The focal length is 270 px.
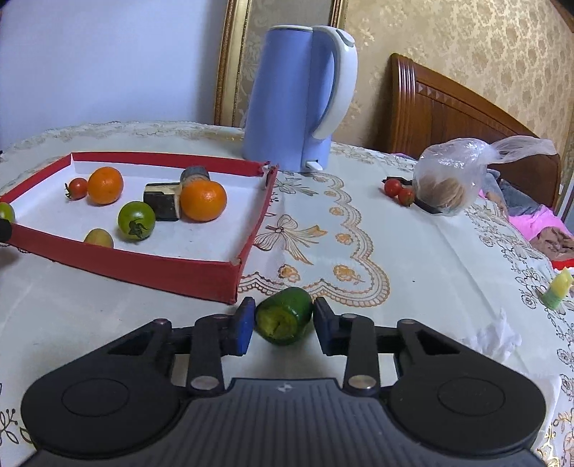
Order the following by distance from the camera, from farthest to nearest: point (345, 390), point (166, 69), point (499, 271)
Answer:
point (166, 69), point (499, 271), point (345, 390)

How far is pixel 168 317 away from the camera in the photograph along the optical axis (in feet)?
0.507

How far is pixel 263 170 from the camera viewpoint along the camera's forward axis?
0.311m

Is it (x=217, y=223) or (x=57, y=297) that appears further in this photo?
(x=217, y=223)

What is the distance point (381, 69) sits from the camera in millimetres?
856

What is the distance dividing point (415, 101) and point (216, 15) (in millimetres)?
817

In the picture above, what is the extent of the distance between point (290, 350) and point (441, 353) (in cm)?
9.8

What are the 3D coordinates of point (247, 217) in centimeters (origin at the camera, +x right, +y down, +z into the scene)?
(-3.6, -2.2, 26.5)

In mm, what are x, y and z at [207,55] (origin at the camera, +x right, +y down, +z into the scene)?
(-277, -672, 785)

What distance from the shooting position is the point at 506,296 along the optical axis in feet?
0.702

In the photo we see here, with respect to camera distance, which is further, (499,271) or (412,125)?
(412,125)

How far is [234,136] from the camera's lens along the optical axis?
0.548 meters

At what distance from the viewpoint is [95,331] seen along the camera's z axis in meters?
0.132

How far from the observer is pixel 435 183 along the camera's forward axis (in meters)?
0.332

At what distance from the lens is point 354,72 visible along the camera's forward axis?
288 mm

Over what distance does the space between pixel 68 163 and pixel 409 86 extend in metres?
1.074

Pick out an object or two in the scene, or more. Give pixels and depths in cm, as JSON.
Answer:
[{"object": "green fruit", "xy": [285, 316], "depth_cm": 14.6}]

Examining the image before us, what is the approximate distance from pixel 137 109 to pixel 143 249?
0.931 metres
